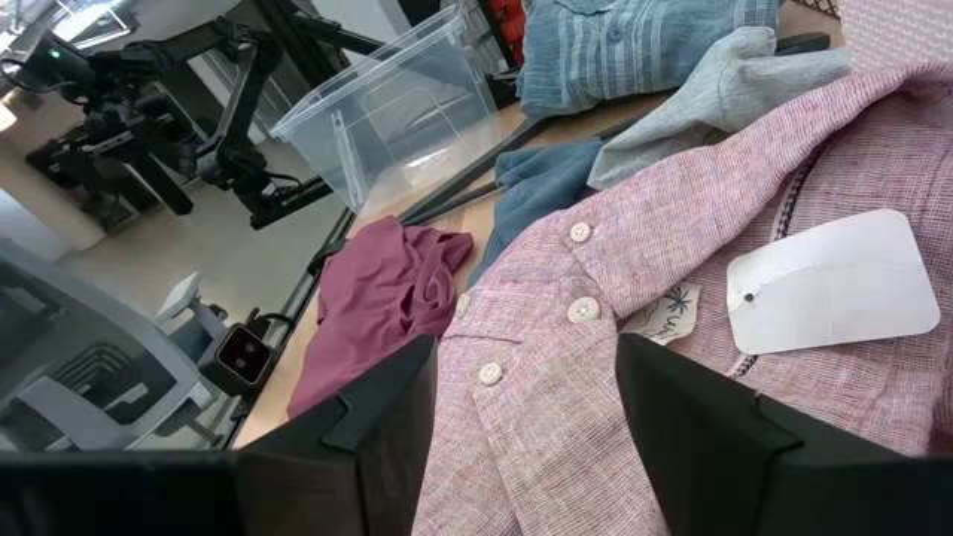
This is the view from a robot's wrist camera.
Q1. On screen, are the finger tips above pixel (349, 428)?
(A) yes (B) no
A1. A

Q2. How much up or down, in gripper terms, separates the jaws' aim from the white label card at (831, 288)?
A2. 0.004 meters up.

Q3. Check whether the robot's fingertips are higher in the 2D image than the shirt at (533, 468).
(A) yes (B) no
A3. A

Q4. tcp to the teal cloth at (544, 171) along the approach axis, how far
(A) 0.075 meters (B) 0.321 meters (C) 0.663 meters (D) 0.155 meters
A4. B

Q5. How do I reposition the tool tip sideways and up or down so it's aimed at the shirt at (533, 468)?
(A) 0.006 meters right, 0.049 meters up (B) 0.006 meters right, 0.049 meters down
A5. B

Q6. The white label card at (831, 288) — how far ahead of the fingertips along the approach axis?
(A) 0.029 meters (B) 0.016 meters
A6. A

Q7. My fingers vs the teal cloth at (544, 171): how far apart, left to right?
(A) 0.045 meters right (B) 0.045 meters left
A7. A

